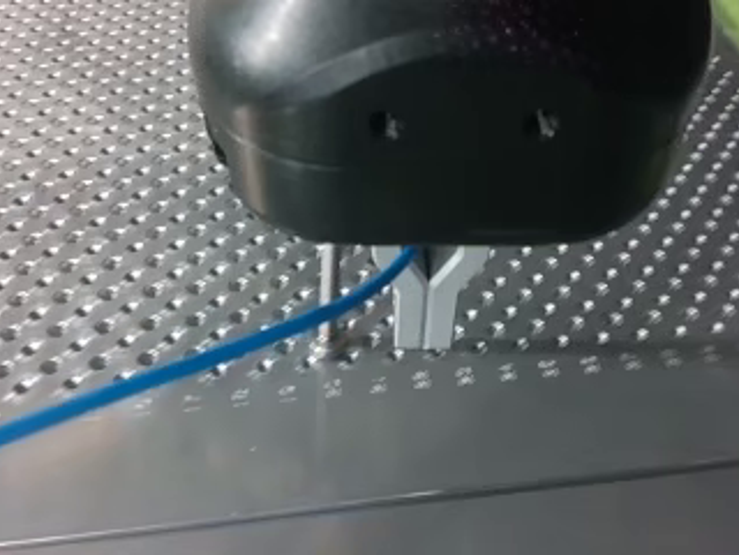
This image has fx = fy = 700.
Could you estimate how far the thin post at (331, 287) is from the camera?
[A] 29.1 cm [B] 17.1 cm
[A] 29.1 cm
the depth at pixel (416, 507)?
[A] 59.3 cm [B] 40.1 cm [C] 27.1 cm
[C] 27.1 cm
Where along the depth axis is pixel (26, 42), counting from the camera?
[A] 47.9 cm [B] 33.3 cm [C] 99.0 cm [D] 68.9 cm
[A] 47.9 cm
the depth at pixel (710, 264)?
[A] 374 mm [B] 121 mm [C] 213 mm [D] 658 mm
[A] 374 mm
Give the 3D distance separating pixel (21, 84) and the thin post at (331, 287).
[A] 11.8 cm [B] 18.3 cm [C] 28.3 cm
[C] 28.3 cm
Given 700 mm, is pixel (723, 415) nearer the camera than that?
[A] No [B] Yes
[B] Yes
